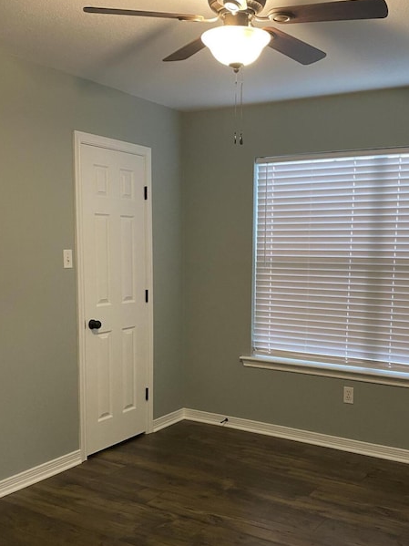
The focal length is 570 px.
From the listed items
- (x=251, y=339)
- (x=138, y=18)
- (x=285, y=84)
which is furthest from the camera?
(x=251, y=339)

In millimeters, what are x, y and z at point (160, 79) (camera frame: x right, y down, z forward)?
(-266, -1187, 3639)

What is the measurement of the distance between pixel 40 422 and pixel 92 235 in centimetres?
123

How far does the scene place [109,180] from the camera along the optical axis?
155 inches

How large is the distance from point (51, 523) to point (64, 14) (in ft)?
8.07

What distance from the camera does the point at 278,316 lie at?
4298mm

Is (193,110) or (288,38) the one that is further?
(193,110)

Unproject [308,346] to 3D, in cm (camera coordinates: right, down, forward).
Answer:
(77, 55, 416)

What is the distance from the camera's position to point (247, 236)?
438cm

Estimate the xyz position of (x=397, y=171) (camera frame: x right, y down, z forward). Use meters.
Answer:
(1.28, -0.67, 3.76)

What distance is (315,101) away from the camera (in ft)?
13.3

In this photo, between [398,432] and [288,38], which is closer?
[288,38]

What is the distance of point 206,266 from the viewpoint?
4.58m

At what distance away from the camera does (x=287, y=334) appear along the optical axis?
4.26m

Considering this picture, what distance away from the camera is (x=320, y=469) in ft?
11.8

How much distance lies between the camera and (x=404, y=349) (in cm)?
376

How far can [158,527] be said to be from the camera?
285 cm

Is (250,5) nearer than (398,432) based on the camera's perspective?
Yes

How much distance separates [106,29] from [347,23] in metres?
1.12

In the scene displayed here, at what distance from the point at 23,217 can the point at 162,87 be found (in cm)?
127

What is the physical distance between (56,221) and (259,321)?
171 centimetres

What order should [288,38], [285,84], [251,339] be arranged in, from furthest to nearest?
[251,339]
[285,84]
[288,38]

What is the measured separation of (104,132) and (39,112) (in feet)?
1.69
